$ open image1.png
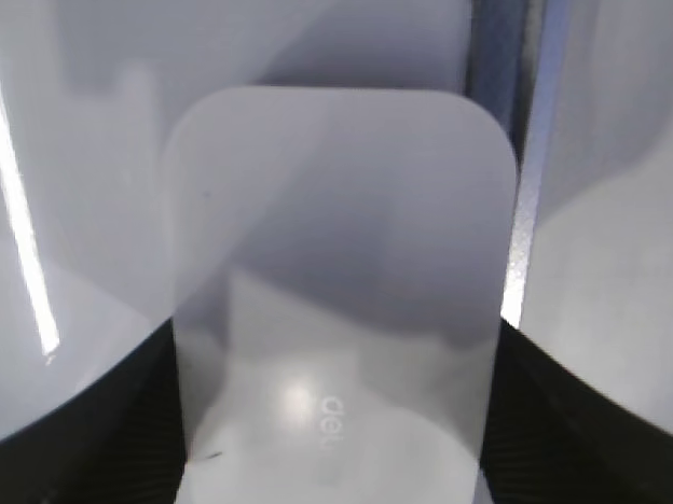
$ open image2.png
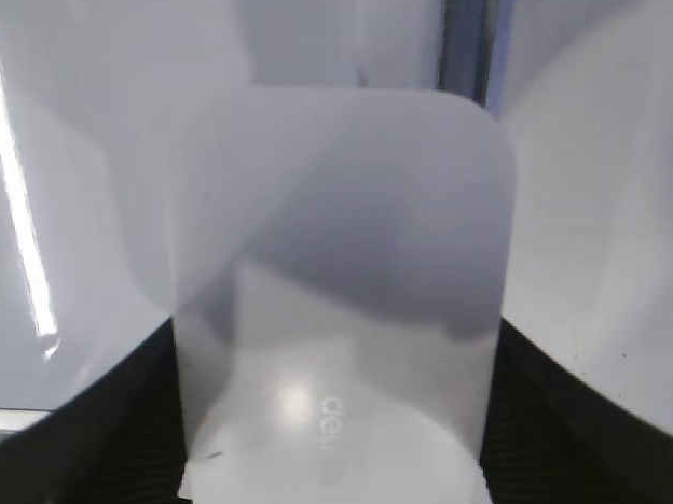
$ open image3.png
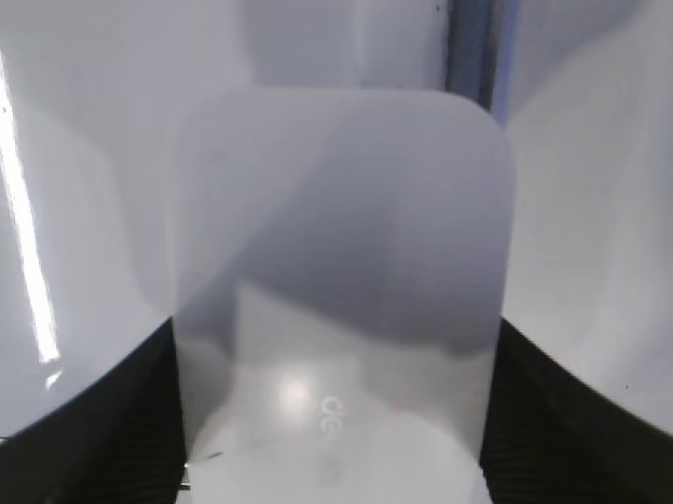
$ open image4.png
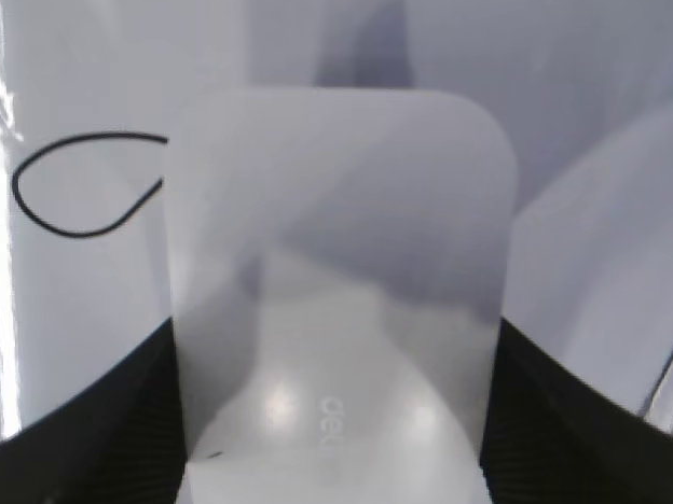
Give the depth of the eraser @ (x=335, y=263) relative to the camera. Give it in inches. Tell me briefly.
Somewhere near 3.7 inches.
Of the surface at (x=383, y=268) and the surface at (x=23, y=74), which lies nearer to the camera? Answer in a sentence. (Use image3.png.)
That's the surface at (x=383, y=268).
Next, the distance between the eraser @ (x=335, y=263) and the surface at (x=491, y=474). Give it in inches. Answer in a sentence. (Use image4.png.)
My estimate is 2.1 inches.
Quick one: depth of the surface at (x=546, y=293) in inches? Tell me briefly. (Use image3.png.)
7.3 inches.
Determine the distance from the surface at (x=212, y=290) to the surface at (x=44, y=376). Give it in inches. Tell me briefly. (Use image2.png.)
Approximately 5.7 inches.
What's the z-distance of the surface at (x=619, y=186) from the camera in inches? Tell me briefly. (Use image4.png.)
5.5 inches.
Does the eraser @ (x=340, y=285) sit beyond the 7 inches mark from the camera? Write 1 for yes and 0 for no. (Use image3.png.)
0
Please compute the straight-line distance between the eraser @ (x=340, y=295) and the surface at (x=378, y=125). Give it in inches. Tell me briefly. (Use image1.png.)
approx 1.2 inches
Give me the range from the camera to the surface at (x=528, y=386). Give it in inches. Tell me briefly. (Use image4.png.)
Close to 3.4 inches.
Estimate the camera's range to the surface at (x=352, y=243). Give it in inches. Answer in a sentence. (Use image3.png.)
The depth is 3.6 inches.
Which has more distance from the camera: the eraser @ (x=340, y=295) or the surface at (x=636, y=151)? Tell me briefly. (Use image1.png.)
The surface at (x=636, y=151), by depth.
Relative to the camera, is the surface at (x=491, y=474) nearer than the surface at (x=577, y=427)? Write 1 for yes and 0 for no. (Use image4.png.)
0
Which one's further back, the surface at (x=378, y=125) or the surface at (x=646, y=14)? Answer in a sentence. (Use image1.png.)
The surface at (x=646, y=14) is farther.
